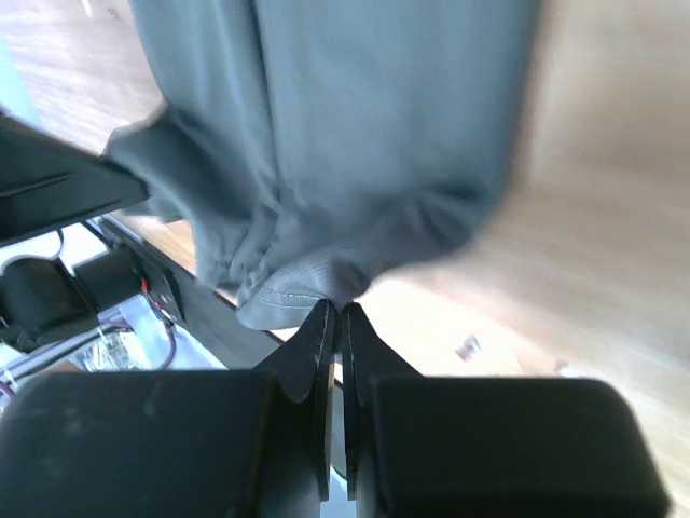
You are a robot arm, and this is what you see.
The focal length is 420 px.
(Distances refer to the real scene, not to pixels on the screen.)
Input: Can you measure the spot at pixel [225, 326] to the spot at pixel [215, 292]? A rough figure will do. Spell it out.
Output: three centimetres
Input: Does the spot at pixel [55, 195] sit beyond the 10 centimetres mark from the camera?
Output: yes
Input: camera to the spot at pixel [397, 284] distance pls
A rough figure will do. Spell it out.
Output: nineteen centimetres
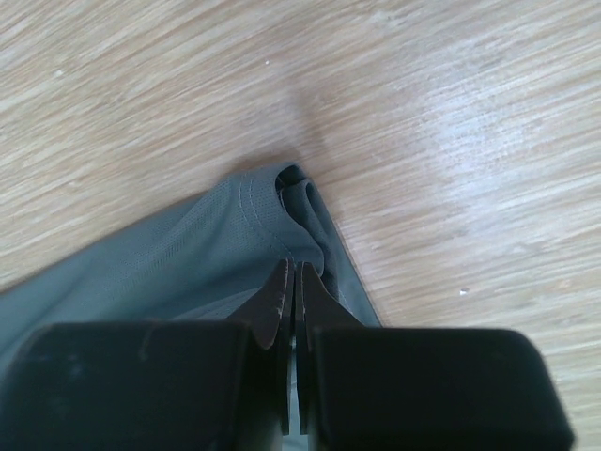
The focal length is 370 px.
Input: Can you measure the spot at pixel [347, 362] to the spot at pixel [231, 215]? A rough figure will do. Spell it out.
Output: sixteen centimetres
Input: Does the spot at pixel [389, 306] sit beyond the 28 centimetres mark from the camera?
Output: no
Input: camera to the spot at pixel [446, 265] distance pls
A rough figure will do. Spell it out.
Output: nineteen centimetres
